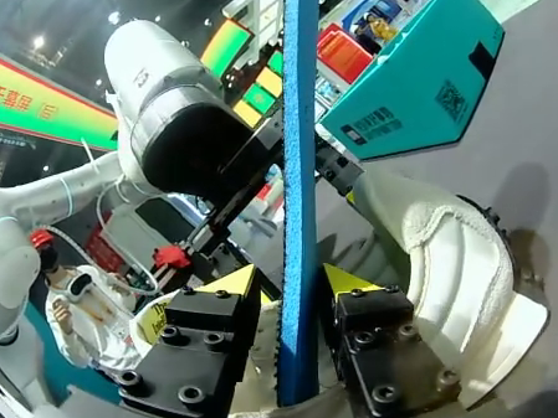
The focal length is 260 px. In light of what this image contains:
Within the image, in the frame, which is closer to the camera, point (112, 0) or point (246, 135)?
point (246, 135)

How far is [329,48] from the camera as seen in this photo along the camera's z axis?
6599mm

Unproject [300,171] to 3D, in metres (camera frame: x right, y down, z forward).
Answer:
(0.007, -0.013, 0.091)

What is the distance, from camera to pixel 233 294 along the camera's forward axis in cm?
9.3

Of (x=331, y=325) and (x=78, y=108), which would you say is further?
(x=78, y=108)

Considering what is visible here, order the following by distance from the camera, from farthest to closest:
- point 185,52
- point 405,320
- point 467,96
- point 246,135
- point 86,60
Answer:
point 86,60 > point 467,96 > point 185,52 > point 246,135 > point 405,320

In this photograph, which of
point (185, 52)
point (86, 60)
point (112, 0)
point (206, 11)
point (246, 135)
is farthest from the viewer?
point (206, 11)

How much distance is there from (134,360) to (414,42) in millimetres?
1507

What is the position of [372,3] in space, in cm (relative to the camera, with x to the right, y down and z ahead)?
(288.6, -623.1, 588.0)

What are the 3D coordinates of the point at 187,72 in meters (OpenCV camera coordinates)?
(-0.082, -0.117, 0.198)

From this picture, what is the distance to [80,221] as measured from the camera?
16.071ft

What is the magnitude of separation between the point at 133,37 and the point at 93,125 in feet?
21.517

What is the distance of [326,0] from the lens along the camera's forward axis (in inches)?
261.50

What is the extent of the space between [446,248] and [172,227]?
5467 millimetres

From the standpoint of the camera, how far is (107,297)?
107.5cm

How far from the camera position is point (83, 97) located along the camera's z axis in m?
4.528

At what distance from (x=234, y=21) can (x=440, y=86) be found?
7739 mm

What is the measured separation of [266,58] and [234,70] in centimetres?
105.0

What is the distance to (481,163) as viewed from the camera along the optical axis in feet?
0.692

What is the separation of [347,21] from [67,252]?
32.984 feet

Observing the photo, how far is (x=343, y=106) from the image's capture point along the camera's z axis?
43.2 cm

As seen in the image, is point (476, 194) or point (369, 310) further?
point (476, 194)

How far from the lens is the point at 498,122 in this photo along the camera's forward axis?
209 mm
